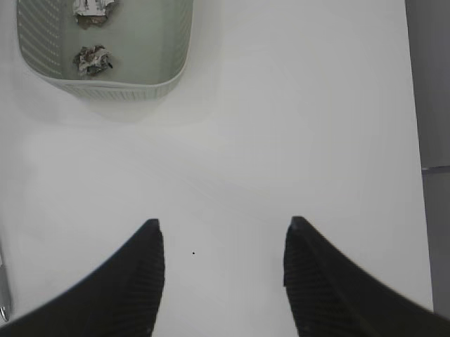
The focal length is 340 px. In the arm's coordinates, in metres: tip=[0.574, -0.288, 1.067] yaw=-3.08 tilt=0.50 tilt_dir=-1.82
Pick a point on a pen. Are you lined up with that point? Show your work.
Pen: at (5, 295)
Spot straight below the gripper: (179, 188)
Offset right in the picture ≈ -0.177 m
Offset up in the picture ≈ -0.104 m
Picture right, in the arm's axes = (cos(yaw), sin(yaw)) = (cos(-3.08), sin(-3.08)) = (-0.998, -0.062)
Picture up, in the arm's axes = (-sin(yaw), cos(yaw)) = (0.062, -0.998)
Move = offset right × picture right + offset up × picture up = -0.177 × (-0.998, -0.062) + (-0.104) × (0.062, -0.998) = (0.170, 0.115) m
Target = tip + move = (0.574, -0.288) + (0.170, 0.115) = (0.744, -0.173) m
Distance to move = √(0.170² + 0.115²) = 0.205 m
Lined up (within 0.02 m)? 0.205 ≥ 0.02, so no
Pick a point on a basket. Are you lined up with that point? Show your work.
Basket: at (145, 33)
Spot straight below the gripper: (179, 188)
Offset right in the picture ≈ -0.039 m
Offset up in the picture ≈ 0.187 m
Picture right, in the arm's axes = (cos(yaw), sin(yaw)) = (cos(-3.08), sin(-3.08)) = (-0.998, -0.062)
Picture up, in the arm's axes = (-sin(yaw), cos(yaw)) = (0.062, -0.998)
Move = offset right × picture right + offset up × picture up = -0.039 × (-0.998, -0.062) + 0.187 × (0.062, -0.998) = (0.051, -0.184) m
Target = tip + move = (0.574, -0.288) + (0.051, -0.184) = (0.625, -0.472) m
Distance to move = √(0.051² + (-0.184)²) = 0.191 m
Lined up (within 0.02 m)? 0.191 ≥ 0.02, so no
